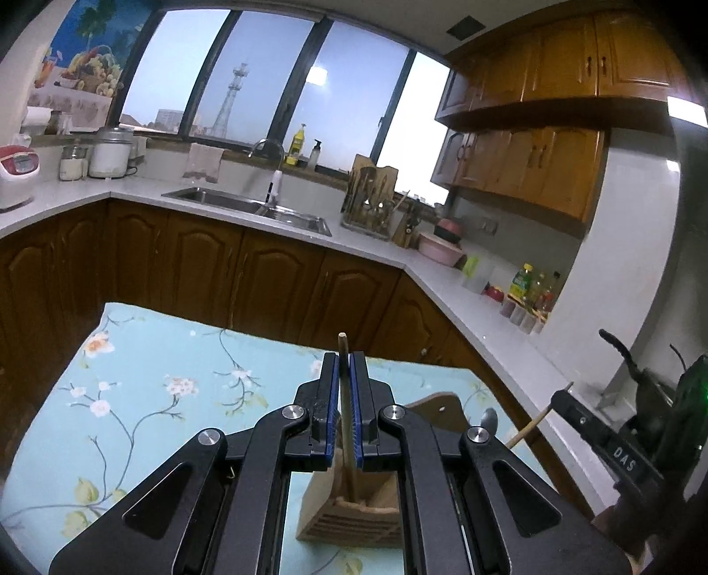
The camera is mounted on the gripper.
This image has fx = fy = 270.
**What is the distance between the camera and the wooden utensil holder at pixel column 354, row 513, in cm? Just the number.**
14.3

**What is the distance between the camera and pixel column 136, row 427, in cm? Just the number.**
21.7

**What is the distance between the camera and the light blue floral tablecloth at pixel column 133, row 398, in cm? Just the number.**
24.8

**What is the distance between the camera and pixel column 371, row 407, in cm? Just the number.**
7.9

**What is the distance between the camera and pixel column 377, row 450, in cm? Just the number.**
6.3

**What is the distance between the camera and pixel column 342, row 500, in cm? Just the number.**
14.4

